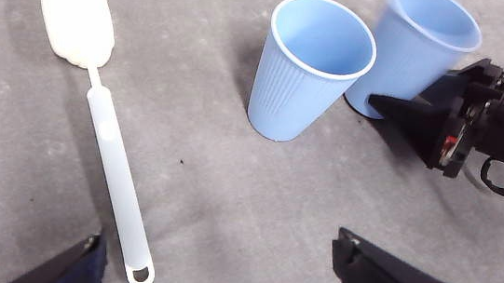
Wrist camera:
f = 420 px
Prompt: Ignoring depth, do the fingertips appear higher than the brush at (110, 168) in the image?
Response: No.

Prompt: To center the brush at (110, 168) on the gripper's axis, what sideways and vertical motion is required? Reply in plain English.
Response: The gripper should go 3.3 in left and 1.9 in down.

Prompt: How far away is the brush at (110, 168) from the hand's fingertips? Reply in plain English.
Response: Distance from the fingertips to the brush at (110, 168): 8.3 in.

